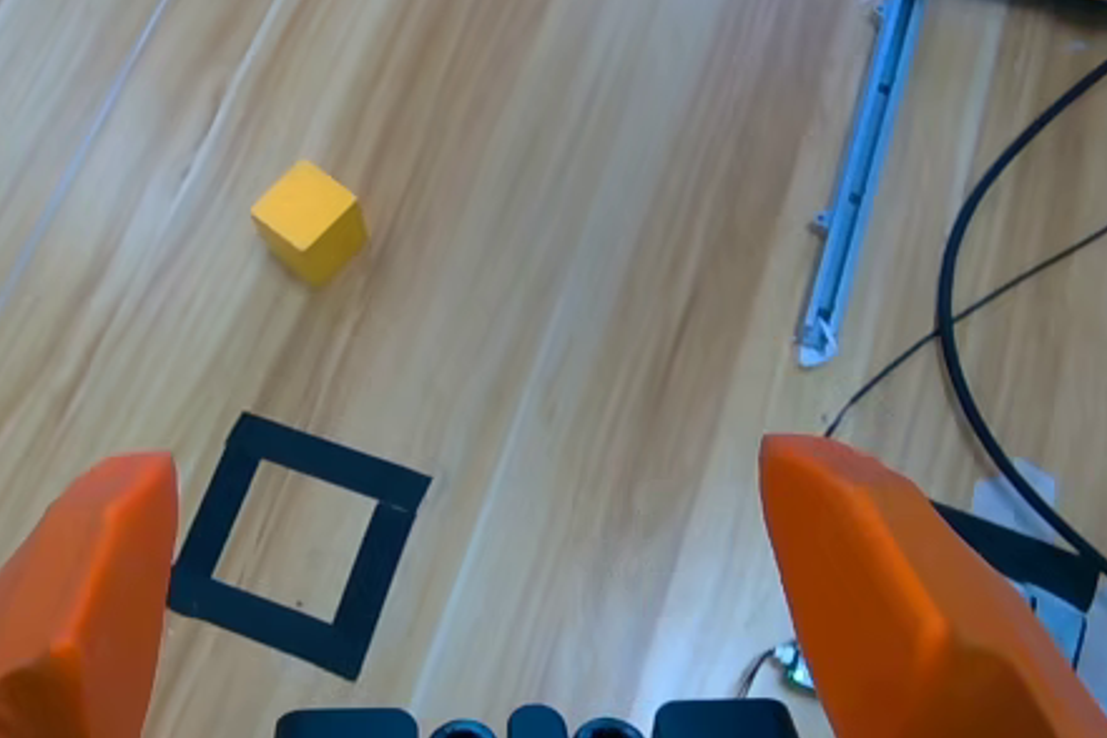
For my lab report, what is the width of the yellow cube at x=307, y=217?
That'd be about 5.2 centimetres.
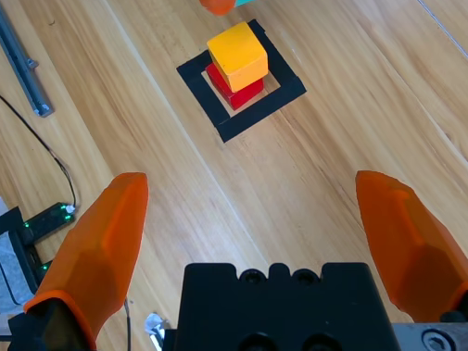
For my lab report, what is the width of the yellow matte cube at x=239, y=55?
That'd be about 4.2 centimetres.
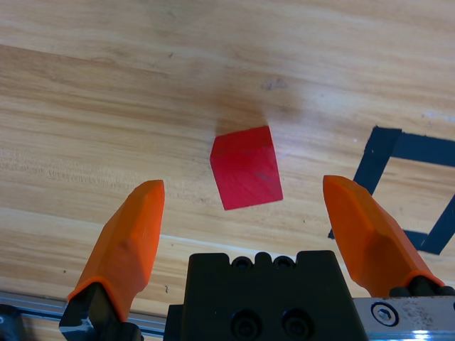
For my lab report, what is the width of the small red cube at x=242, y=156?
That'd be about 3.9 centimetres.
